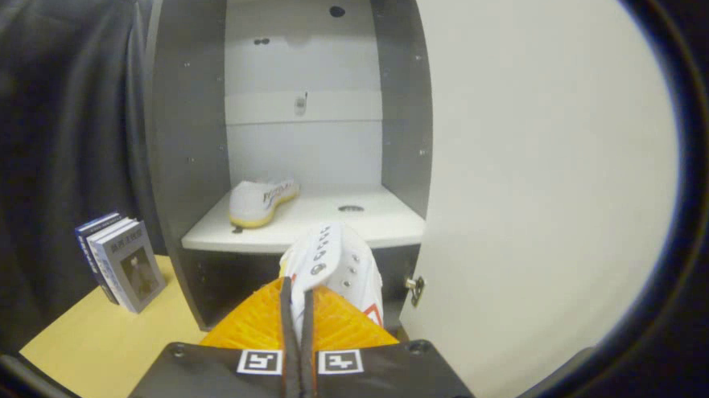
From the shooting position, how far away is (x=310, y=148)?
21.90 inches

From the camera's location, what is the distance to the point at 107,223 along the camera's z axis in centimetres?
40.4

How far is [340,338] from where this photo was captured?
0.093 meters

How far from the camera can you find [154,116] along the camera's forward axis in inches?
8.75

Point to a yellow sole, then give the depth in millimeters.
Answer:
(253, 223), 347 millimeters

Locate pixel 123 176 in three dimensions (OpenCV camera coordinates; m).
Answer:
(-0.770, -0.068, 0.637)

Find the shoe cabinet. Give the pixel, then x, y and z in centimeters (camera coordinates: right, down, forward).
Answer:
[182,116], at (-23.5, -12.9, 29.1)

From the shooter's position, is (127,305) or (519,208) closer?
(519,208)

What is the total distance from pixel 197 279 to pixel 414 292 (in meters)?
0.327

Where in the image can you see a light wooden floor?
(116,349)

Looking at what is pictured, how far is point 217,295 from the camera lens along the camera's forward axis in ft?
1.306

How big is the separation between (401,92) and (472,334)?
1.423 ft

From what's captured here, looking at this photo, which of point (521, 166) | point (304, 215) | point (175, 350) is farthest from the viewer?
point (304, 215)

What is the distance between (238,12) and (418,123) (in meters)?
0.493

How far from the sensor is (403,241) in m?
0.347

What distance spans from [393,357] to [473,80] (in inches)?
10.28

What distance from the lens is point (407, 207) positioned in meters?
0.461

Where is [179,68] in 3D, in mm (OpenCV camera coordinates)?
(-235, -207, 263)

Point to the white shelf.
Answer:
[378, 223]

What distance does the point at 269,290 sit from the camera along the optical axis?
128mm

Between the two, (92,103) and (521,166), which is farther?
(92,103)
